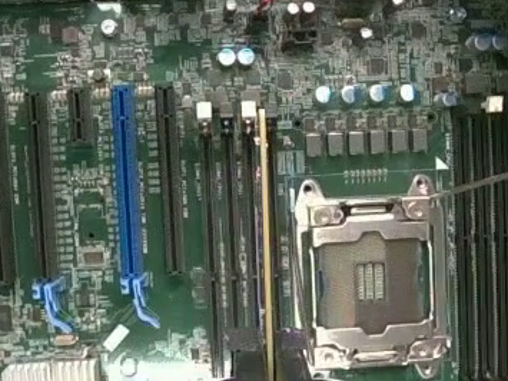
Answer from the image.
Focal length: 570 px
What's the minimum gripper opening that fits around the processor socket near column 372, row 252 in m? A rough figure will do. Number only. 0.07
